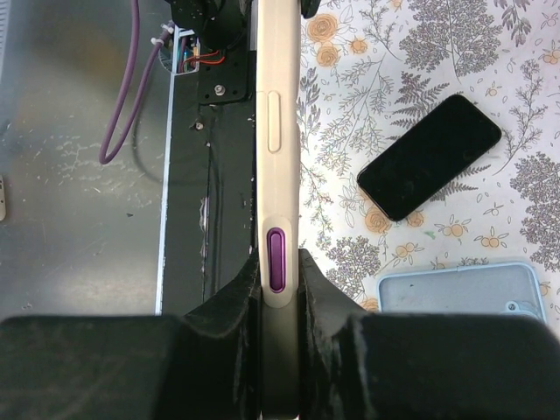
Give me the longest visible dimension of the bare black phone. Give it in mm.
=> It comes to about 149 mm.
How wide is the bare black phone from the gripper's point of view, in mm?
=> About 71 mm across.
Farther one, the cream phone case at x=276, y=131 or the empty light-blue case at x=464, y=293?
=> I think the empty light-blue case.
